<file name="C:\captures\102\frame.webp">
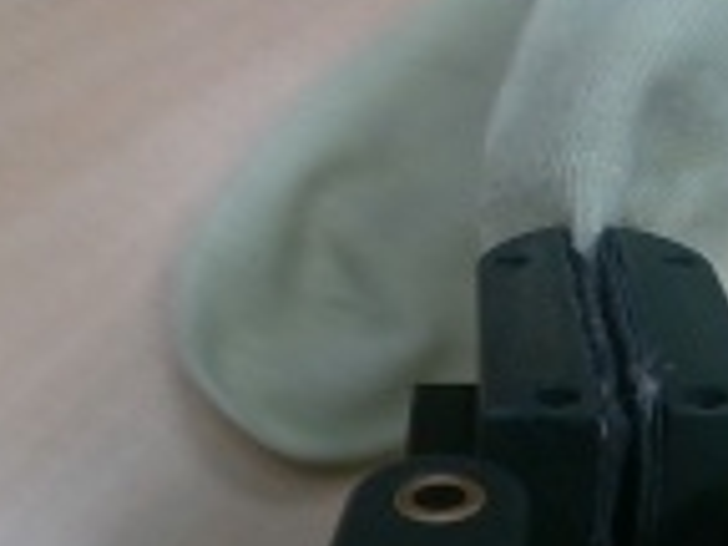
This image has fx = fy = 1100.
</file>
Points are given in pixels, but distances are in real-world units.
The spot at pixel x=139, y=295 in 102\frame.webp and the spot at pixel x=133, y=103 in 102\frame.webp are 4.7 cm apart.
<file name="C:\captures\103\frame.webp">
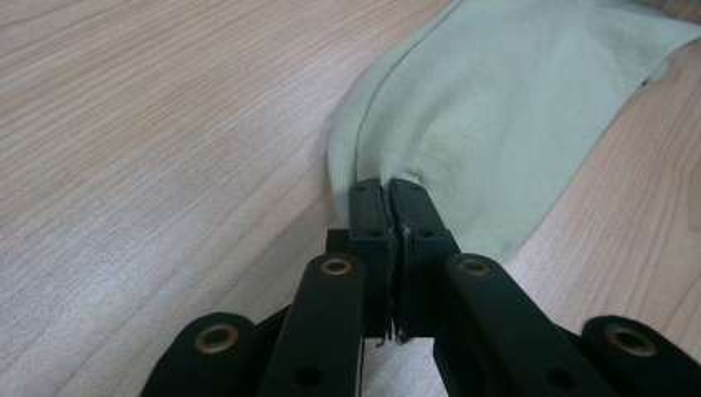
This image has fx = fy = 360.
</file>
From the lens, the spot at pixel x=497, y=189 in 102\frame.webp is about 10.9 cm away.
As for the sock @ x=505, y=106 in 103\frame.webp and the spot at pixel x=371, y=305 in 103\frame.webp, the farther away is the sock @ x=505, y=106 in 103\frame.webp.
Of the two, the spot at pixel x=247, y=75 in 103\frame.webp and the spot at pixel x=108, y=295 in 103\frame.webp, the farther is the spot at pixel x=247, y=75 in 103\frame.webp.
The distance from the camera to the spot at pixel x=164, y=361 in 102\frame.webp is 20.9 cm.
